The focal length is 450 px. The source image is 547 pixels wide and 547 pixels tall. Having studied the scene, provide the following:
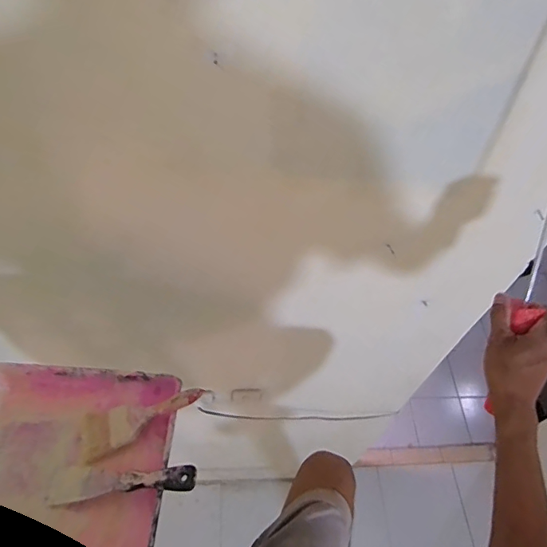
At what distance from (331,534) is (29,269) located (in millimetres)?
726

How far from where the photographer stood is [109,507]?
0.580 meters

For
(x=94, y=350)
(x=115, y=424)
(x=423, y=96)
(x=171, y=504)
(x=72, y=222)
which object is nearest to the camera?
(x=423, y=96)

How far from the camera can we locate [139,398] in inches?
26.89

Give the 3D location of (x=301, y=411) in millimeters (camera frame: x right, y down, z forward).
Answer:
(87, 435, 1424)

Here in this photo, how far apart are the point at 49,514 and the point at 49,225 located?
0.459 m

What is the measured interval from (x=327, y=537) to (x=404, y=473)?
2.066m

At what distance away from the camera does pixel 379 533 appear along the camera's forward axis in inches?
95.07

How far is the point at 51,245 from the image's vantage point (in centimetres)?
83.5

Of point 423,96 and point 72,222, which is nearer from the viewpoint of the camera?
point 423,96

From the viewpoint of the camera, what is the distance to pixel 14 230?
0.808 meters

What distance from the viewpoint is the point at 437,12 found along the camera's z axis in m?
0.487

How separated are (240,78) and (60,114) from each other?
0.842 feet

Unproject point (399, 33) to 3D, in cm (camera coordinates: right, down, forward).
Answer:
(13.9, -26.7, 50.2)

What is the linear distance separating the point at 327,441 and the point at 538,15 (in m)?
1.669

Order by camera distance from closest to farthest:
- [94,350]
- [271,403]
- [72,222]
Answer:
1. [72,222]
2. [94,350]
3. [271,403]

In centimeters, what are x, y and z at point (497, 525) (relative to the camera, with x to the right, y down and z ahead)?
(21.0, 23.7, 42.6)

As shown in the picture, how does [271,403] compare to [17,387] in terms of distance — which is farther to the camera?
[271,403]

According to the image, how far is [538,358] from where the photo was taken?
0.463 metres

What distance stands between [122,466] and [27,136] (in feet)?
1.566

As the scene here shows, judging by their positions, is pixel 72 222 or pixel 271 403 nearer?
pixel 72 222

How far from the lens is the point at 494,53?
0.529 meters

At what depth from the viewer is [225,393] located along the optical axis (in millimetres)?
1347
